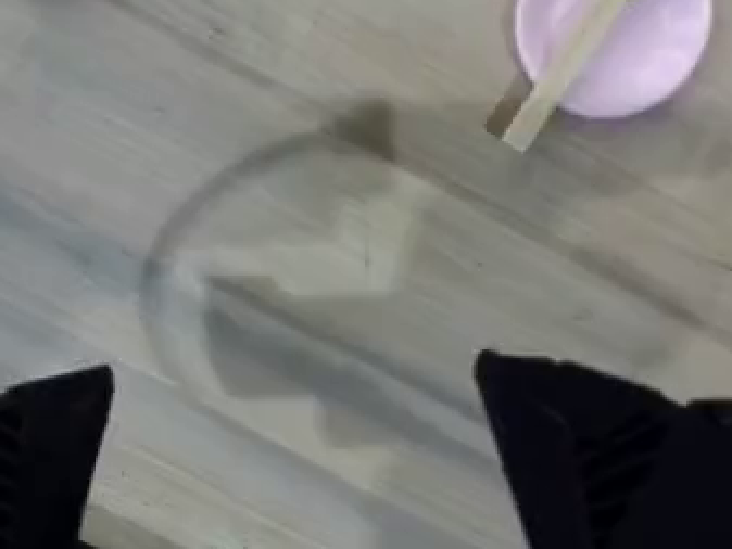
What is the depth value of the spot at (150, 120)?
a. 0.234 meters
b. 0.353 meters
b
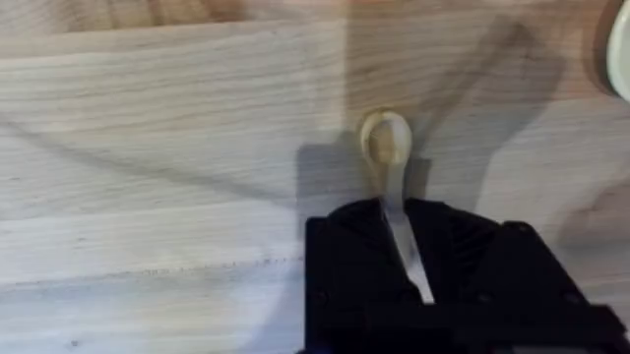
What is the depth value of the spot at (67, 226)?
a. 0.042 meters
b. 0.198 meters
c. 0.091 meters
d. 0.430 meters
b
